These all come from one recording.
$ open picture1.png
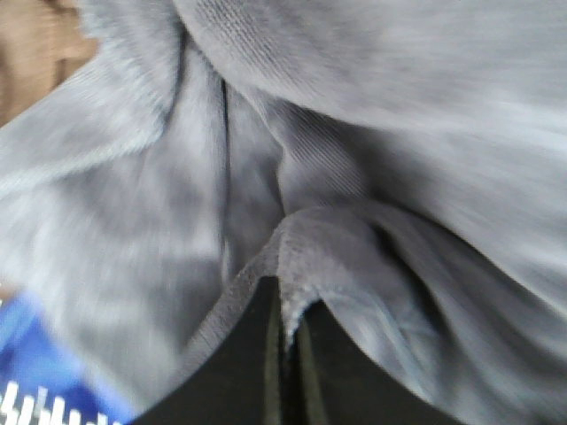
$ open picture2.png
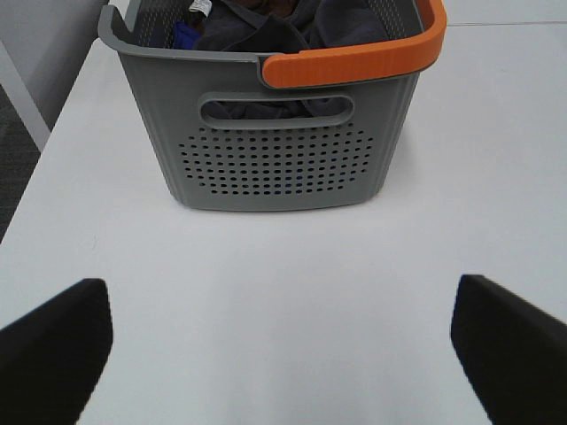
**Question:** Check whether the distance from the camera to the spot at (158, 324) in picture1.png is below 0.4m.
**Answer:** Yes

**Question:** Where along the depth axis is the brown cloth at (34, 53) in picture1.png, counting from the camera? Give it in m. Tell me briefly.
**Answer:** Estimated at 0.191m.

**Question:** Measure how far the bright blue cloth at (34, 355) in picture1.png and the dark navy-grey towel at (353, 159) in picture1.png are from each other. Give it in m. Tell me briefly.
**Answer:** Straight line: 0.170m.

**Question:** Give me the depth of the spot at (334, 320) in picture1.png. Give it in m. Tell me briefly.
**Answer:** 0.093m, roughly.

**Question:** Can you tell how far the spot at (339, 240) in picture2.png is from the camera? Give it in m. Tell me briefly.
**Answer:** Somewhere near 0.434m.

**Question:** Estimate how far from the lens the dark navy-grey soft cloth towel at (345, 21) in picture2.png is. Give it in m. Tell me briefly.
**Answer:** Depth: 0.518m.

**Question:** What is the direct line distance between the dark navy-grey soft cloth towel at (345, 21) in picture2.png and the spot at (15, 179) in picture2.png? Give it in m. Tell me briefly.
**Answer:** Best guess: 1.285m.

